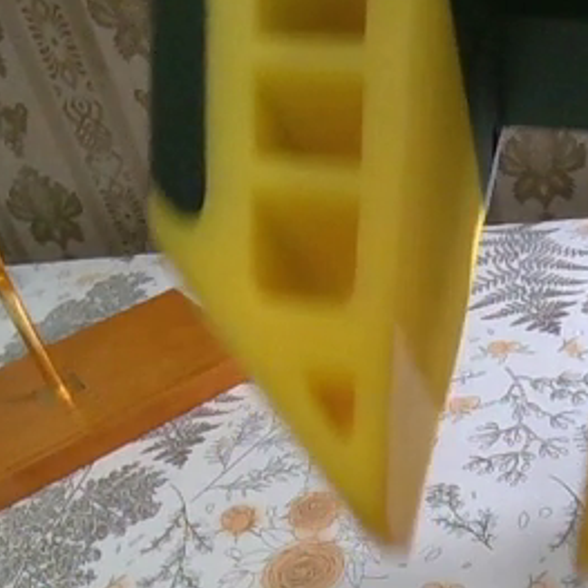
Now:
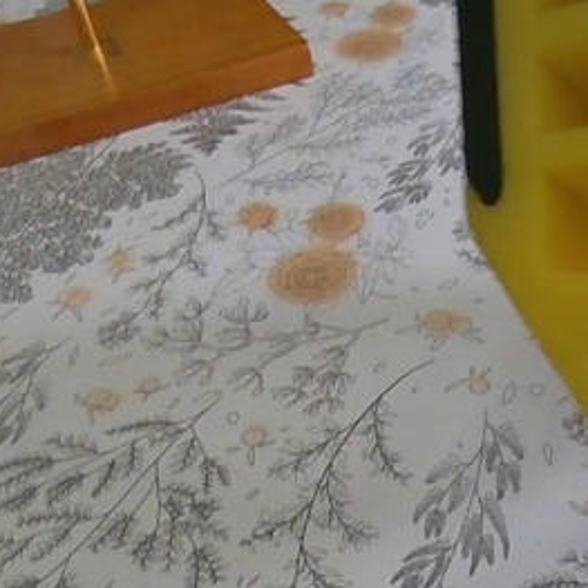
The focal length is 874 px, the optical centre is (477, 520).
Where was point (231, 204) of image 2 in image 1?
[212, 512]
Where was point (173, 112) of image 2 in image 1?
[140, 432]
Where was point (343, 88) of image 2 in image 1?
hidden
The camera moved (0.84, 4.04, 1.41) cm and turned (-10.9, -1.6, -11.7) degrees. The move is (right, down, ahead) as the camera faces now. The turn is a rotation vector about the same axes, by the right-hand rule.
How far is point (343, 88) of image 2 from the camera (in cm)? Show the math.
In image 1: hidden, so can't triangulate
Depth ~ 48.7 cm
